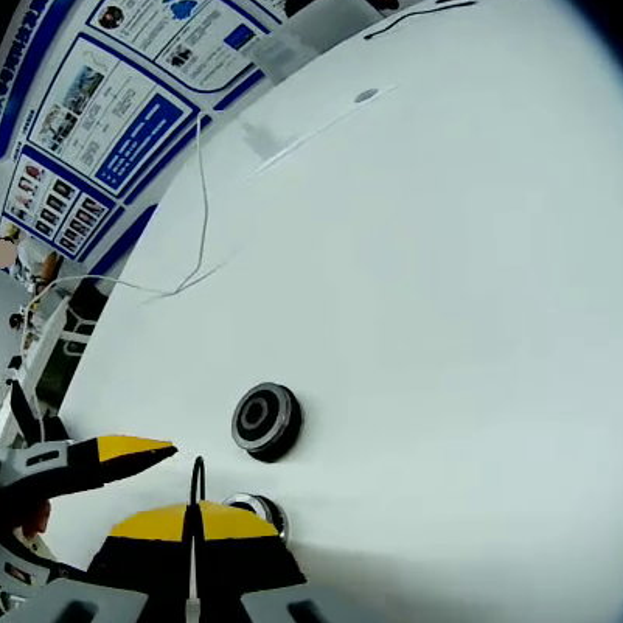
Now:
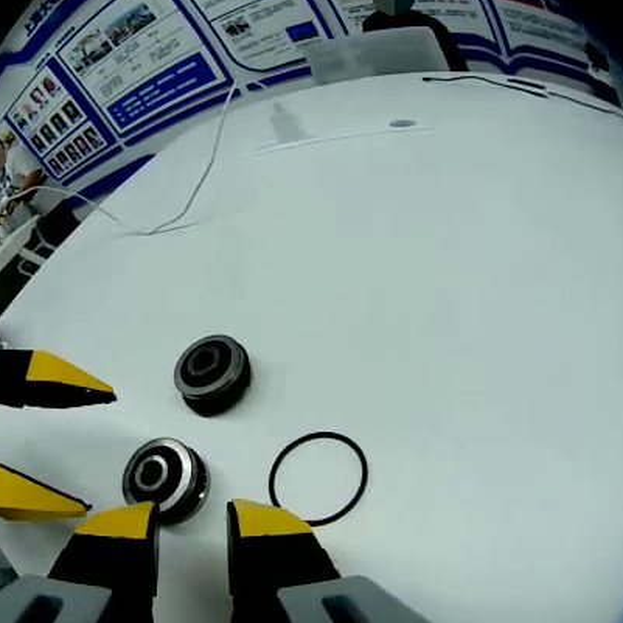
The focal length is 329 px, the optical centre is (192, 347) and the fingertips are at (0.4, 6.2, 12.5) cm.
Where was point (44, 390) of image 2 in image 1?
[117, 465]
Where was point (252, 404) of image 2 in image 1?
[308, 443]
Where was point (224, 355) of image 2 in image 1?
[271, 402]
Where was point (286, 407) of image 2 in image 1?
[339, 439]
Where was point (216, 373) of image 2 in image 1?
[269, 422]
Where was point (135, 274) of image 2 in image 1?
[173, 338]
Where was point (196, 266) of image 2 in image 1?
[225, 316]
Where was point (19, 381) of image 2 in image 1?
[94, 465]
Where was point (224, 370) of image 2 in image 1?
[275, 417]
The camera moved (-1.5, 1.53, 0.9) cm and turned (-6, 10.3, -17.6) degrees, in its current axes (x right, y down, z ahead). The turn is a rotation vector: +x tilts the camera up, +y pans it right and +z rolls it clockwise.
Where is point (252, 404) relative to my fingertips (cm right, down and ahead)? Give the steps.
Same point in image 1: (308, 443)
Lens distortion: too large to triangulate
Depth by eye ≈ 16.8 cm
Right of the camera = (x − centre x) × depth / focal length = (252 − 192) × 16.8 / 329 = 3.1 cm
Down from the camera = (y − centre y) × depth / focal length = (404 − 347) × 16.8 / 329 = 2.9 cm
From the fingertips = (right, down, depth) − fingertips = (3.1, 2.9, 16.8) − (0.4, 6.2, 12.5) = (2.7, -3.3, 4.3) cm
Between the fingers? no
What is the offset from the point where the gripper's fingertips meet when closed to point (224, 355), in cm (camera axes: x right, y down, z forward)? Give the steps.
Same point in image 1: (271, 402)
Lens distortion: small
Without the rotation = (271, 402) rotated by (6, -10.3, 17.6) degrees = (196, 378)
Disparity in x = 196 − 224 = -28 px
Pixels from centre = 196 − 192 = 4 px
Depth = (focal length × move right − pixels from centre × move ahead) / disparity = (329 × (-1.5) − 4 × 0.9) / (-28) = (-493.5 − 3.6) / (-28) = -497.1 / (-28) = 17.8 cm
Right of the camera = (x − centre x) × depth / focal length = (224 − 192) × 17.8 / 329 = 1.7 cm
Down from the camera = (y − centre y) × depth / focal length = (355 − 347) × 17.8 / 329 = 0.4 cm
From the fingertips = (right, down, depth) − fingertips = (1.7, 0.4, 17.8) − (0.4, 6.2, 12.5) = (1.3, -5.8, 5.3) cm
Between the fingers? no
